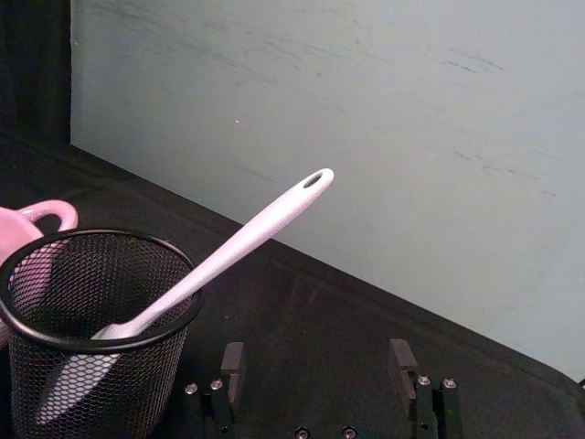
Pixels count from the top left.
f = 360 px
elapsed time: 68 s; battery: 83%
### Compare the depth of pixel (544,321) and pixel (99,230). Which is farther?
pixel (544,321)

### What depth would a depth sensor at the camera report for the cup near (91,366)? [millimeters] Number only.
147

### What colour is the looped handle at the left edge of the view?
Pink

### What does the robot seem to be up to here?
Placing or retrieving a utensil

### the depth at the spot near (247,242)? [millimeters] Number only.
178

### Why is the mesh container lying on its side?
It isn't; it's standing upright.

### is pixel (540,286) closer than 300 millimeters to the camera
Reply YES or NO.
NO.

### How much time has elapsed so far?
So far, 68 seconds have elapsed.

